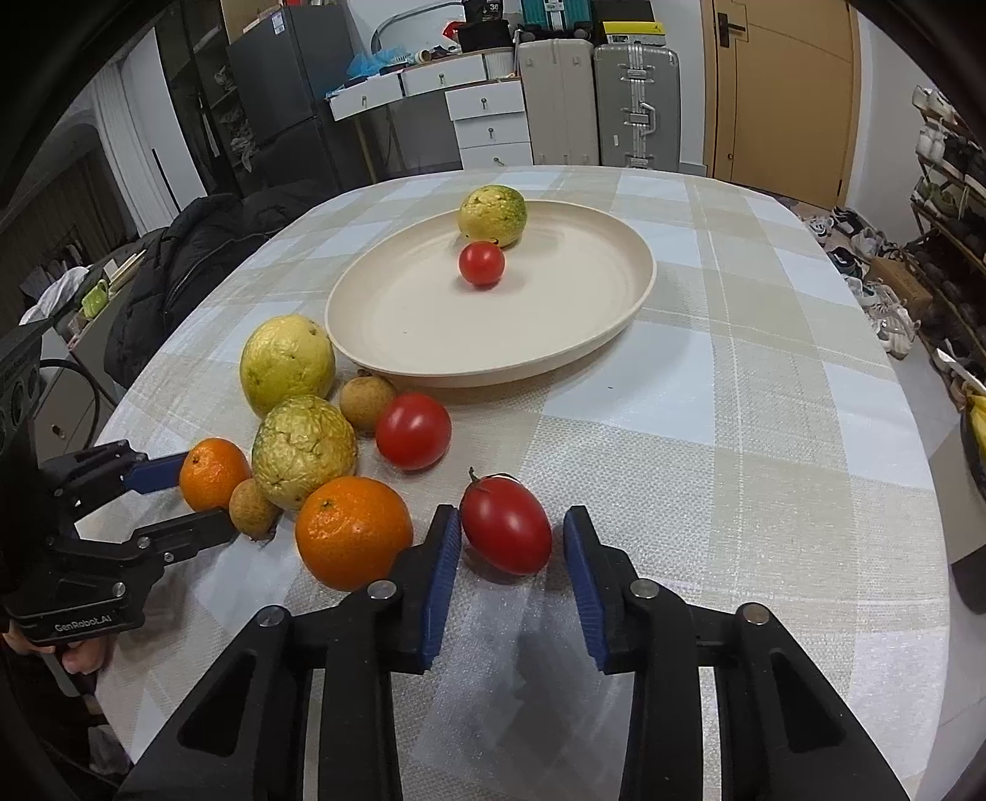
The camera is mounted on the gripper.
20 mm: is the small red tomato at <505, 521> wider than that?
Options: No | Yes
Yes
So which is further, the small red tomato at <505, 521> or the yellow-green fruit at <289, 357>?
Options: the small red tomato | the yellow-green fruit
the yellow-green fruit
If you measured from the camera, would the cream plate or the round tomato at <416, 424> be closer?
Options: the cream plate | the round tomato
the round tomato
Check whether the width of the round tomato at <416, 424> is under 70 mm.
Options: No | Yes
Yes
